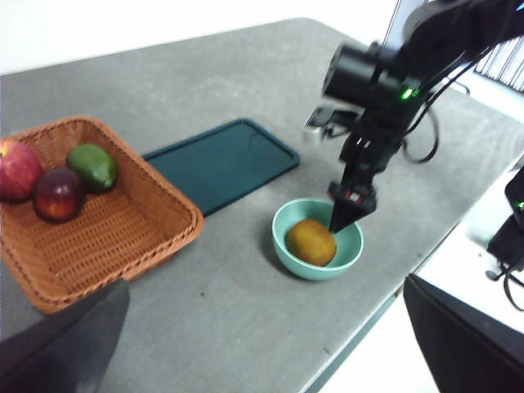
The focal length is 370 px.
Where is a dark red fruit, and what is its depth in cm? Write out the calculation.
Pixel: (56, 194)
Edges: (52, 170), (65, 222)
Apparent size = √((65 - 52)² + (222 - 170)²) = 54 px
Physical size ≈ 6.6 cm
Depth = focal length × physical size / apparent size = 370 × 6.6 / 54 = 45.2 cm
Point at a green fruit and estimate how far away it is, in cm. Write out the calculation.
Pixel: (93, 165)
Edges: (78, 145), (110, 188)
Apparent size = √((110 - 78)² + (188 - 145)²) = 54 px
Physical size ≈ 7.4 cm
Depth = focal length × physical size / apparent size = 370 × 7.4 / 54 = 50.7 cm
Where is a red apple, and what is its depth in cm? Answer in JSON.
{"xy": [15, 167], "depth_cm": 45.6}
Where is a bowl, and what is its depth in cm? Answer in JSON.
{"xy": [318, 273], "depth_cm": 46.1}
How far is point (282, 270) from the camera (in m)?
0.497
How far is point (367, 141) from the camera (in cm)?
44.6
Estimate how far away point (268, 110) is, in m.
0.784
